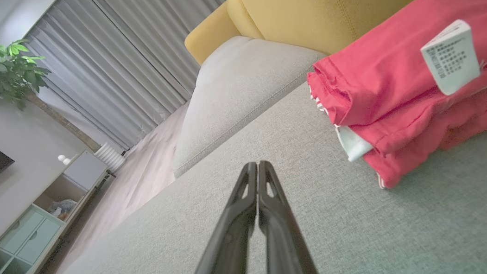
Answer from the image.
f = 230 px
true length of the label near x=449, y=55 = 3.5 cm.
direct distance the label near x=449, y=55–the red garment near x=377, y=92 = 4.4 cm.
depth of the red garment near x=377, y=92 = 15.8 cm.
